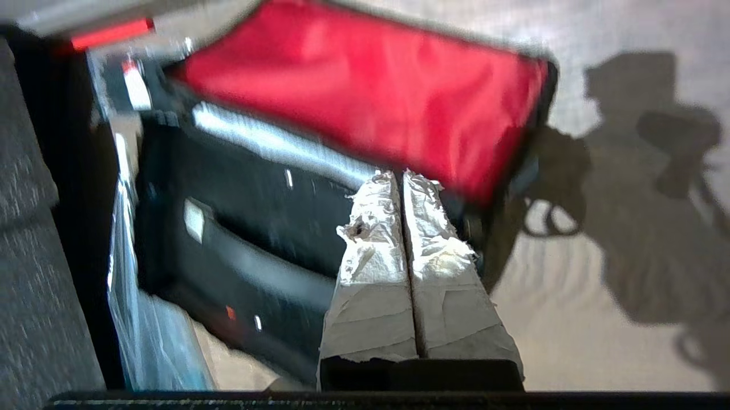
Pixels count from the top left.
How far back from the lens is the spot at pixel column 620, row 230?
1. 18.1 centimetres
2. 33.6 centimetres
2.
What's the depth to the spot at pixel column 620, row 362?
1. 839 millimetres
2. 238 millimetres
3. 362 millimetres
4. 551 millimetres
3.
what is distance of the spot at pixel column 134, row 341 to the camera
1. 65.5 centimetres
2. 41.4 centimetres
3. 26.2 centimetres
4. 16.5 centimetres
1.
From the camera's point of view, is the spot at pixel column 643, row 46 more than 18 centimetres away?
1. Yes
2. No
1.
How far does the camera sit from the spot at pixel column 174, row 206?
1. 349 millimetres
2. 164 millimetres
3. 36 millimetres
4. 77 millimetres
1.
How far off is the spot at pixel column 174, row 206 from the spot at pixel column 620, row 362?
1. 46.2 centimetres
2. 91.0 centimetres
1.
